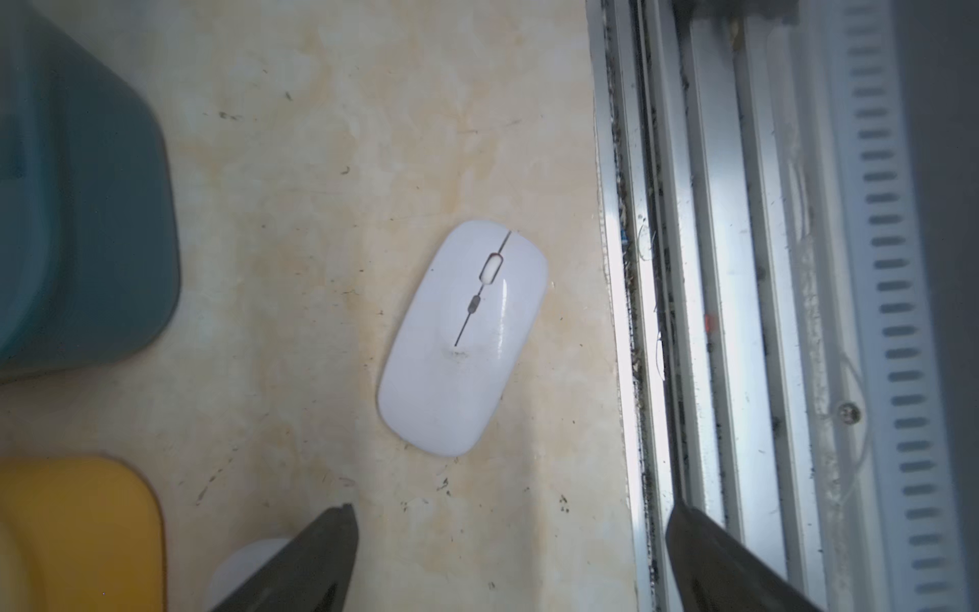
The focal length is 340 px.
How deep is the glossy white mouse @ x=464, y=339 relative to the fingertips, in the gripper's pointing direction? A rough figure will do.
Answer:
The glossy white mouse @ x=464, y=339: 9 cm.
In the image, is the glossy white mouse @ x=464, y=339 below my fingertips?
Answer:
No.
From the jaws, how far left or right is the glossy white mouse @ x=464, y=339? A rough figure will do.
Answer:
Something like 2 cm left.
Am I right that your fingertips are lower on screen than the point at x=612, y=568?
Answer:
No.
